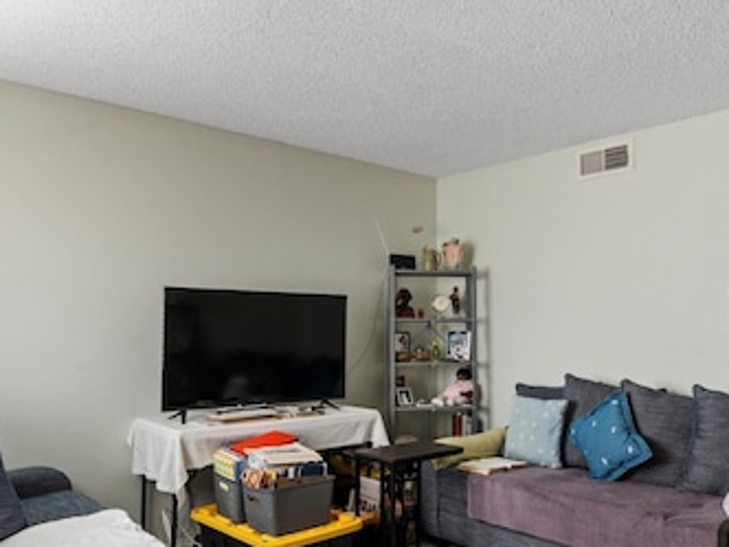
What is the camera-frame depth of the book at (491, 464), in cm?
353.3
